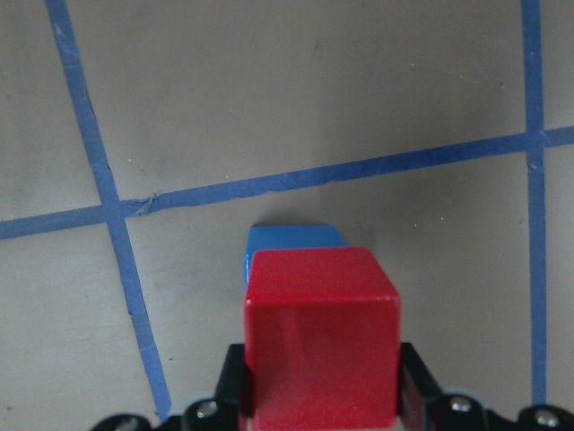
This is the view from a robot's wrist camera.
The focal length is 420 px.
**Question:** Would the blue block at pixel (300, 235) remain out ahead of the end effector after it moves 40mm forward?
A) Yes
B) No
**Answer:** A)

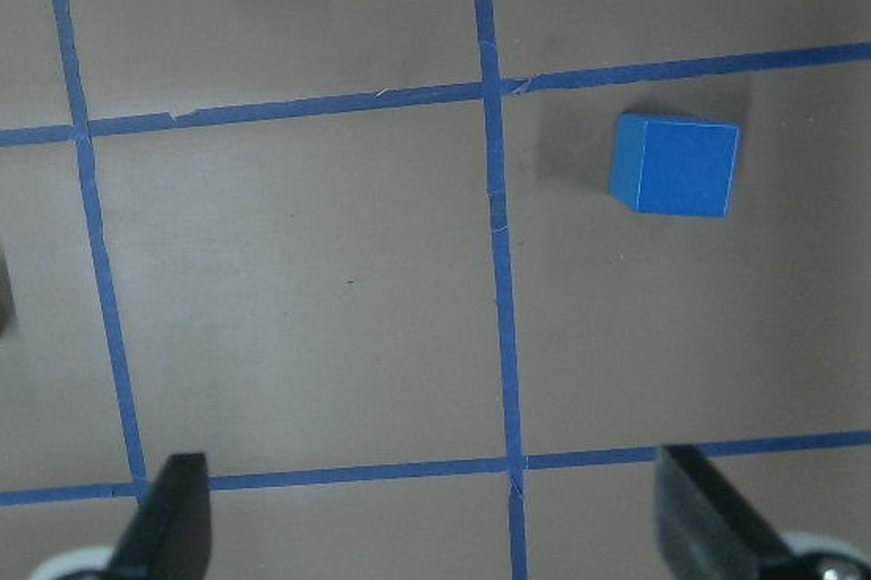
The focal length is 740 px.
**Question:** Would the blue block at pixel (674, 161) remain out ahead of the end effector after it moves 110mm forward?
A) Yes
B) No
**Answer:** A)

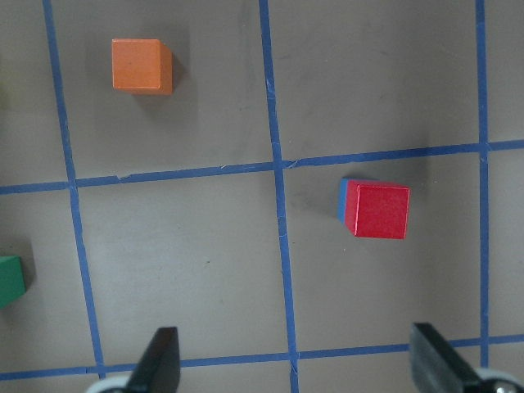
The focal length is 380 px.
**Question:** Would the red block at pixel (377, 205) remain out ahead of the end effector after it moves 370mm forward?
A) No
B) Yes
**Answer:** A)

